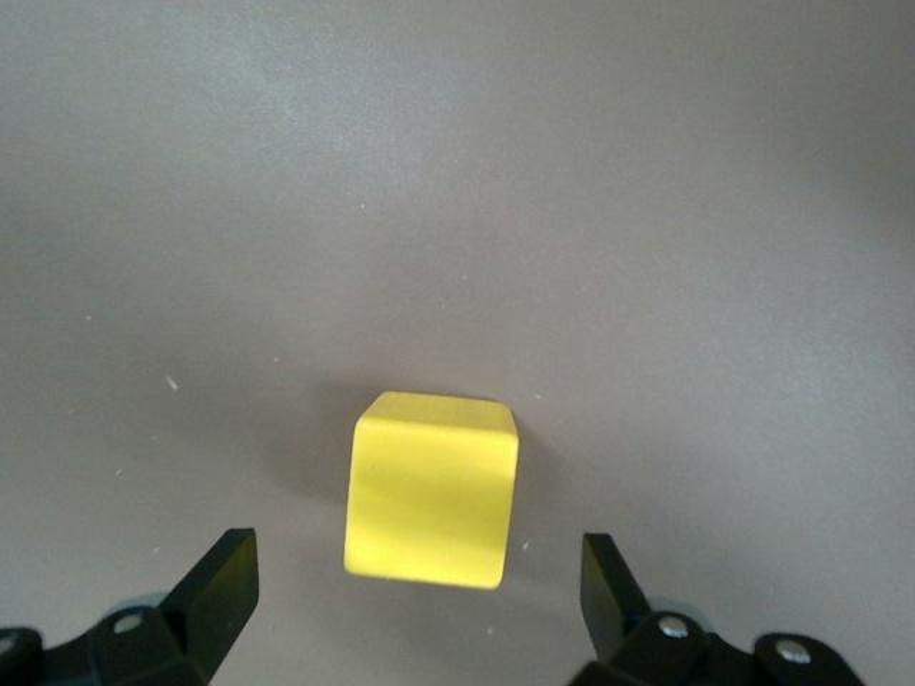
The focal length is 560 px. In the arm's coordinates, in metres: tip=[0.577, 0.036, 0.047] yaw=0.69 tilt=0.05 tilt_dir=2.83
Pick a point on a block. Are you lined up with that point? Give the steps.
Block: at (429, 490)
Going straight down, the gripper lands at: (424, 546)
Error right in the picture ≈ 0.002 m
Error up in the picture ≈ 0.018 m
Picture right, in the arm's axes = (cos(yaw), sin(yaw)) = (cos(0.69), sin(0.69)) = (0.771, 0.637)
Picture up, in the arm's axes = (-sin(yaw), cos(yaw)) = (-0.637, 0.771)
Move = error right × picture right + error up × picture up = 0.002 × (0.771, 0.637) + 0.018 × (-0.637, 0.771) = (-0.010, 0.015) m
Goal = tip + move = (0.577, 0.036) + (-0.010, 0.015) = (0.567, 0.051) m
Distance to move = √((-0.010)² + 0.015²) = 0.018 m
Lined up (within 0.02 m)? 0.018 < 0.02, so yes
